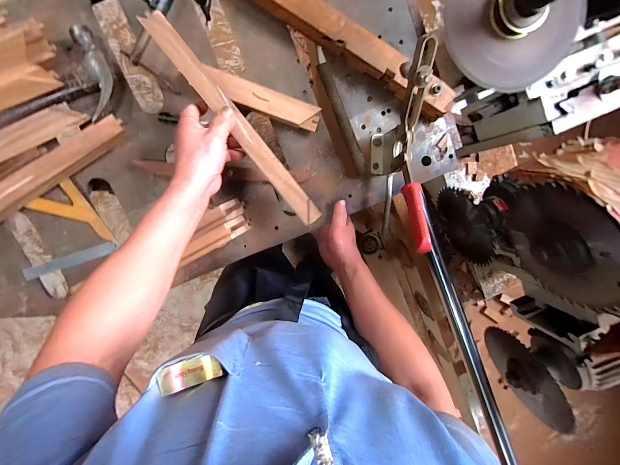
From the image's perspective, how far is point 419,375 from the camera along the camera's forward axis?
0.365m

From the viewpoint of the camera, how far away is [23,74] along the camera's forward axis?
39.1 centimetres

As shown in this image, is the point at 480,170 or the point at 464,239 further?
the point at 480,170

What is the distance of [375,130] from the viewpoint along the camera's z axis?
487 millimetres

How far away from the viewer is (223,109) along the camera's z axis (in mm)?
367

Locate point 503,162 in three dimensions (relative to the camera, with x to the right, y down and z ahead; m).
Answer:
(0.616, -0.222, 0.873)

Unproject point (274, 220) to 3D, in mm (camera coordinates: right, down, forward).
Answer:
(-64, -21, 496)

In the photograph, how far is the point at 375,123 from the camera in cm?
48.6

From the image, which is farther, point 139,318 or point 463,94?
point 463,94

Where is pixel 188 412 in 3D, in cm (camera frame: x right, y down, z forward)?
(-9.3, 13.7, 20.9)

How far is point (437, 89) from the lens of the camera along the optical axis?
0.441 m

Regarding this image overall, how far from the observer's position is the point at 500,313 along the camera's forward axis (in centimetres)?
144.6

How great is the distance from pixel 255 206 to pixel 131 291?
24.0 cm

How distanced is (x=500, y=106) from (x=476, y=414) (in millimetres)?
793

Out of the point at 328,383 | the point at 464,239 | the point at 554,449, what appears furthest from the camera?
the point at 554,449

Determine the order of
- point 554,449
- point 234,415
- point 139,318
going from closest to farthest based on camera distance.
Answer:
1. point 234,415
2. point 139,318
3. point 554,449

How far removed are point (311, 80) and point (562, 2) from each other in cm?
40.9

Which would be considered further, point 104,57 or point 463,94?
point 463,94

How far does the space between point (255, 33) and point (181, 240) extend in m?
0.355

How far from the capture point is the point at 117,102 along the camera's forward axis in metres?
0.442

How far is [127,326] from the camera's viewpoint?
11.89 inches

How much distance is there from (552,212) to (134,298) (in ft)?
1.809

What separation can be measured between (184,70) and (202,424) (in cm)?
39.4
